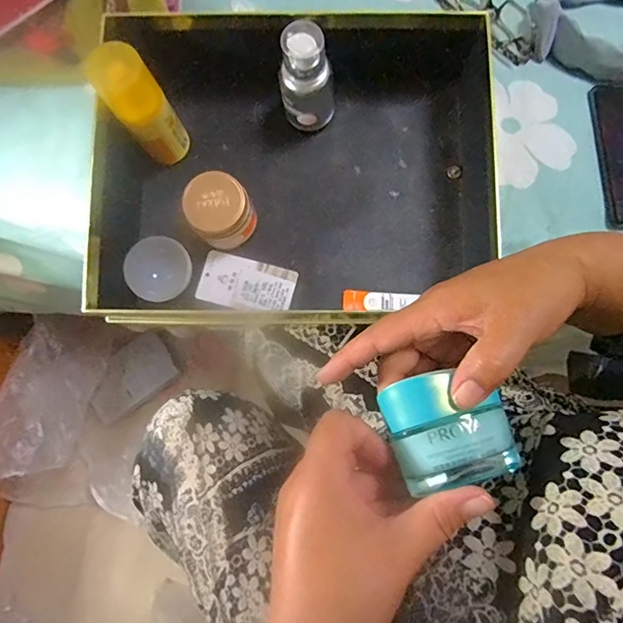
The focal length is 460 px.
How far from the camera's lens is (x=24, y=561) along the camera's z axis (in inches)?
32.29

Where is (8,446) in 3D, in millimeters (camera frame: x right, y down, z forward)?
(-424, 190, 671)

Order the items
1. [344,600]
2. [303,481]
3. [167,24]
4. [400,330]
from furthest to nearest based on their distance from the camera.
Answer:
[167,24] > [400,330] > [303,481] > [344,600]

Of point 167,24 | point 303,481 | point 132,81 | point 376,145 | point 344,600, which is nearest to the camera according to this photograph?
point 344,600

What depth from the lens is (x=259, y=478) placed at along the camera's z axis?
445 millimetres

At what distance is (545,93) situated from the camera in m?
0.466

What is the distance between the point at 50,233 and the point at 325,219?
27.9 centimetres

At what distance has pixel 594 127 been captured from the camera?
0.460m

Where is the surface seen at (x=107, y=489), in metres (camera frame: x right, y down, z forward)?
(-0.334, 0.293, 0.780)

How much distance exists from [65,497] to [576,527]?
2.898 ft

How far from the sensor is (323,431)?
257 mm

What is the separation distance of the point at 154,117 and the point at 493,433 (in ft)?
1.186

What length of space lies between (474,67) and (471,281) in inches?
9.94

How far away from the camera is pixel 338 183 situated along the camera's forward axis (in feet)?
1.523

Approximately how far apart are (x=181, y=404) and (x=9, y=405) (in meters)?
0.381

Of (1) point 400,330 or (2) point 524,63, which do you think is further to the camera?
(2) point 524,63

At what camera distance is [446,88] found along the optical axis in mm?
430

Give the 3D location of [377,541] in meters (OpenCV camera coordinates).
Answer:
(0.032, 0.112, 0.226)

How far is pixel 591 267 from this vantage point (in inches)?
10.26

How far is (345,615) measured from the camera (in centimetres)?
21.1

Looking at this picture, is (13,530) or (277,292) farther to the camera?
(13,530)

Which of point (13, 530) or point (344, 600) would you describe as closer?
point (344, 600)

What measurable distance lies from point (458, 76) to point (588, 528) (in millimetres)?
379
